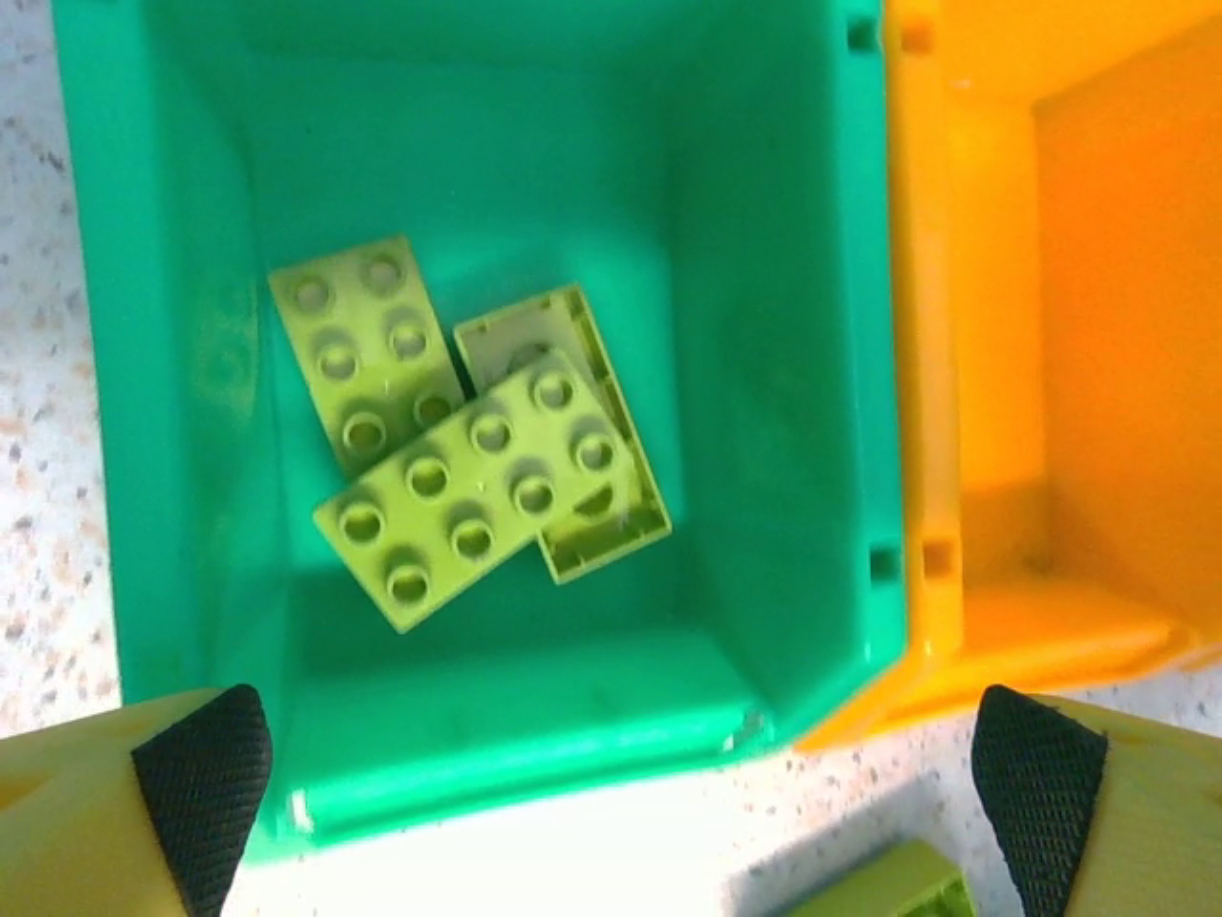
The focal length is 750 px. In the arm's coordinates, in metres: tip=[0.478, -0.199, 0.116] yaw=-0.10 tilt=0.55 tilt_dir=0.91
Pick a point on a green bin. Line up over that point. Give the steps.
Green bin: at (676, 157)
Going straight down, the gripper lands at: (504, 590)
Gap right in the picture ≈ 0.041 m
Gap up in the picture ≈ 0.107 m
Picture right, in the arm's axes = (cos(yaw), sin(yaw)) = (cos(-0.10), sin(-0.10)) = (0.995, -0.100)
Picture up, in the arm's axes = (-sin(yaw), cos(yaw)) = (0.100, 0.995)
Move = gap right · picture right + gap up · picture up = 0.041 · (0.995, -0.100) + 0.107 · (0.100, 0.995) = (0.051, 0.102) m
New position = tip + move = (0.478, -0.199) + (0.051, 0.102) = (0.529, -0.097) m
Distance to move = √(0.051² + 0.102²) = 0.114 m
Lined up before moving (within 0.02 m)? 0.114 ≥ 0.02, so no
